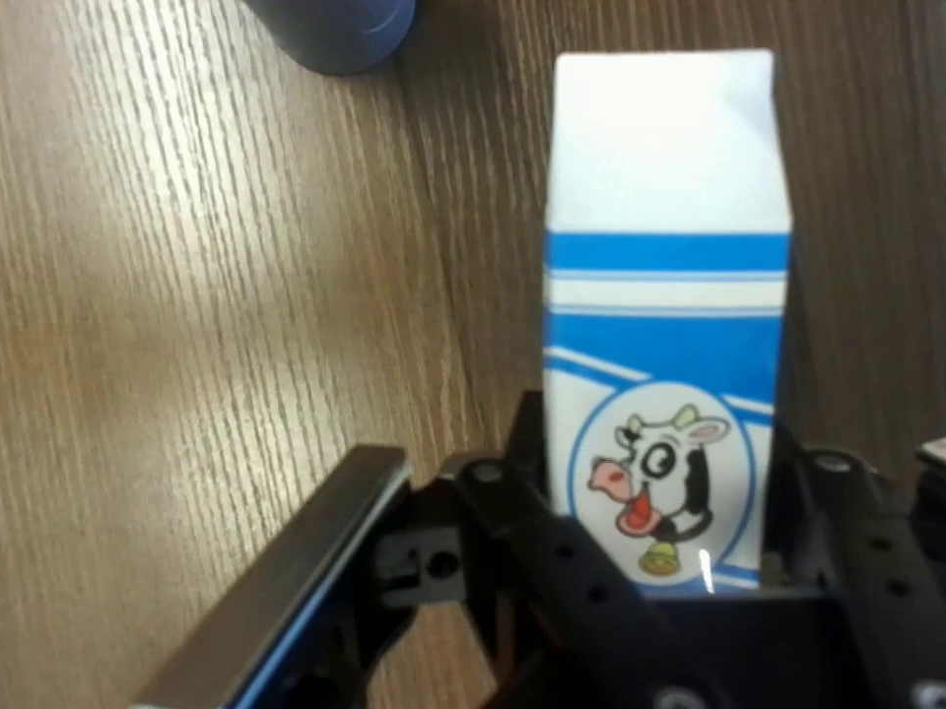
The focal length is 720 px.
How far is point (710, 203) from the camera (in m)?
0.12
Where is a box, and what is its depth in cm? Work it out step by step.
Pixel: (665, 210)
Edges: (545, 318), (781, 324)
Size in the image = √((781 - 545)² + (324 - 318)²) = 236 px
Real size ≈ 4.1 cm
Distance from the camera = focal length · real size / size in the image = 720 · 4.1 / 236 = 12.5 cm
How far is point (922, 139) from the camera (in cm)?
21.3
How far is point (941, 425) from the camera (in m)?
0.22
